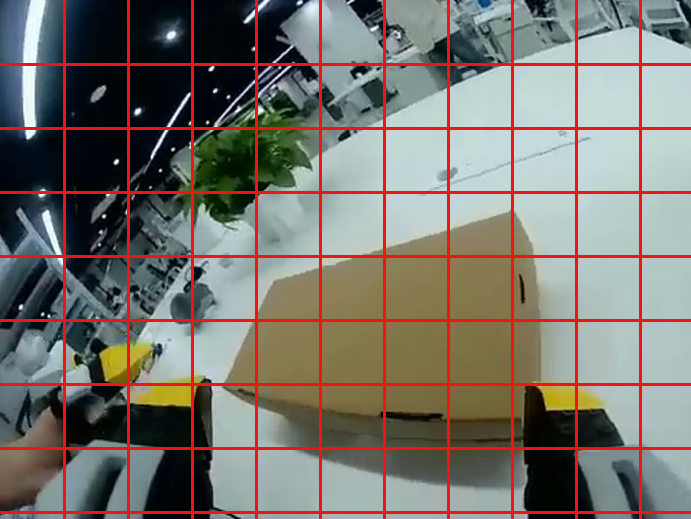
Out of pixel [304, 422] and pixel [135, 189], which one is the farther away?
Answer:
pixel [135, 189]
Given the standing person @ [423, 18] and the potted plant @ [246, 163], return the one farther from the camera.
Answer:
standing person
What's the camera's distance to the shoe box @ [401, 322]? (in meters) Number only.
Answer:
0.207
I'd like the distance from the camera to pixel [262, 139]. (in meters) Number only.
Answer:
0.657
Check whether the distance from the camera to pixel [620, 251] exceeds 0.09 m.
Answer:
yes
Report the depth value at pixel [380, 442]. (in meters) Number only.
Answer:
0.242
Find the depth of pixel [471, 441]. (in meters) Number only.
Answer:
0.192
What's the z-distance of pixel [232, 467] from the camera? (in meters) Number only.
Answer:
0.320
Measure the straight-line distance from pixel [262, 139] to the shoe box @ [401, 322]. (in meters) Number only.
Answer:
0.600
